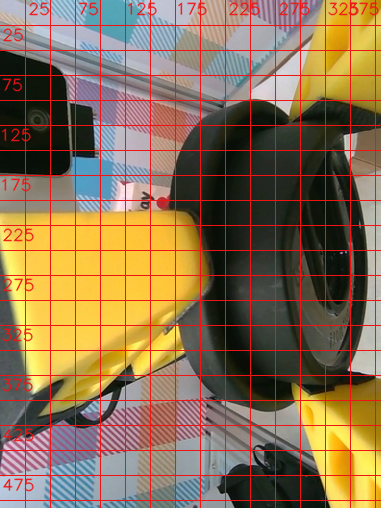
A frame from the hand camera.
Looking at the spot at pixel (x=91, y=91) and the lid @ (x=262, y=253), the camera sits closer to the lid @ (x=262, y=253).
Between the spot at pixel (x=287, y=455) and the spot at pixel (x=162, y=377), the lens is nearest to the spot at pixel (x=287, y=455).
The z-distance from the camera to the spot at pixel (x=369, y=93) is 69 millimeters.
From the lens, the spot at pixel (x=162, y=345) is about 86 millimeters away.
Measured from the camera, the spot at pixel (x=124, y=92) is 722 millimeters away.
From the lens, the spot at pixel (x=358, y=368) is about 399 millimeters away.
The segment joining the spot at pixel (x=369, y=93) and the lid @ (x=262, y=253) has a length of 46 millimeters.
